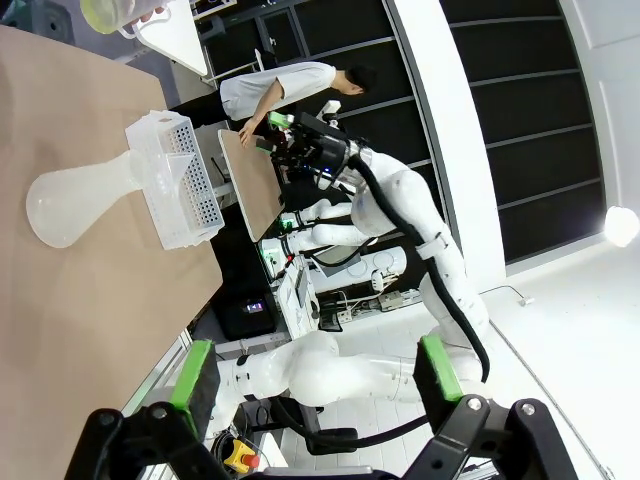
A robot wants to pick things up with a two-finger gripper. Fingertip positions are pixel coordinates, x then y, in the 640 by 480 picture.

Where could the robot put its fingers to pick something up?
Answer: [[100, 152], [136, 198]]

